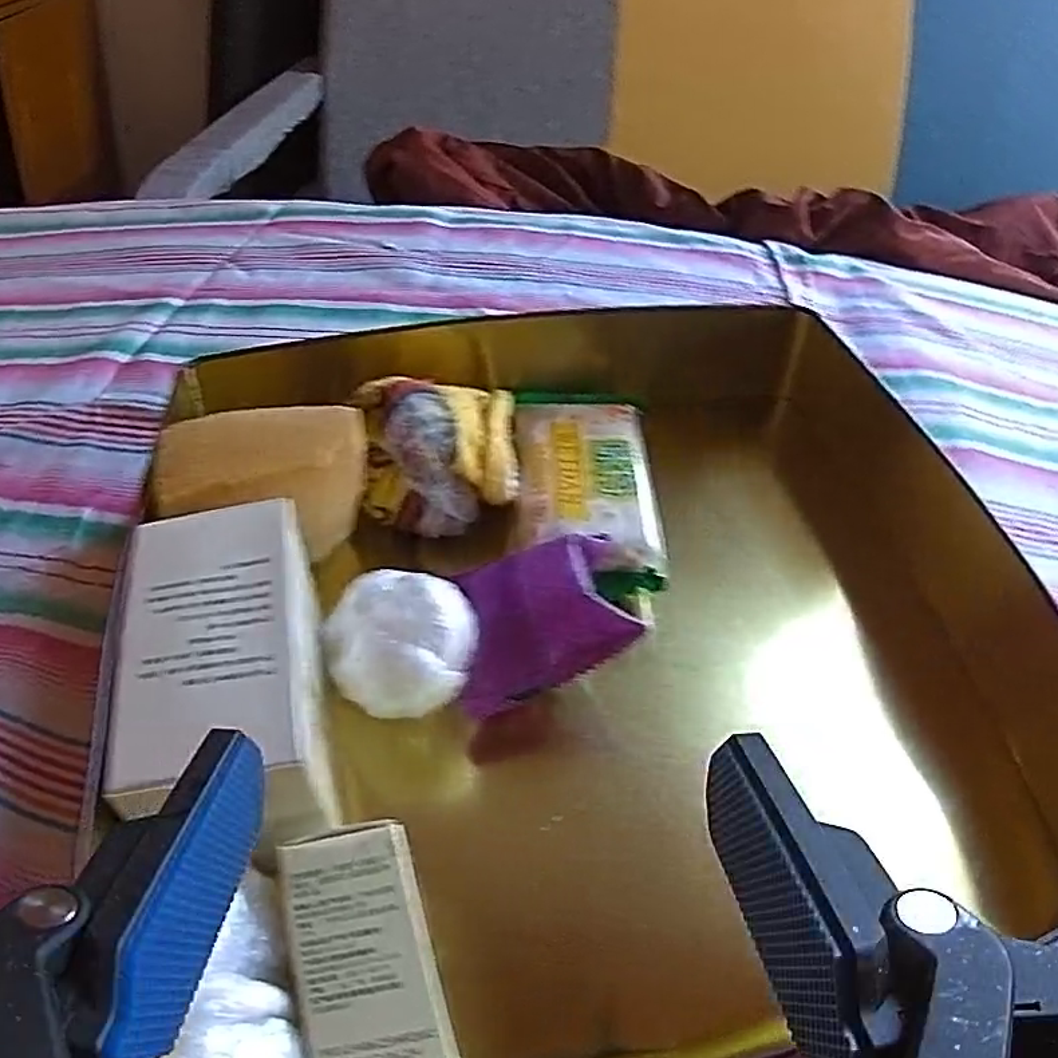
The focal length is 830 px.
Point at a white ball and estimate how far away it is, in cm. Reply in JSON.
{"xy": [397, 640], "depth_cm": 22.6}
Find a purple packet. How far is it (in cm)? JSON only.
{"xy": [541, 626], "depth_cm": 23.8}
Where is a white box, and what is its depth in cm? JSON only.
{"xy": [212, 644], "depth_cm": 20.7}
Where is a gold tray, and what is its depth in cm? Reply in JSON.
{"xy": [955, 510], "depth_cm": 26.0}
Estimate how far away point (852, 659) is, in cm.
26.8
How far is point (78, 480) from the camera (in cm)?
34.5
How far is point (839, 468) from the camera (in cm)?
33.3
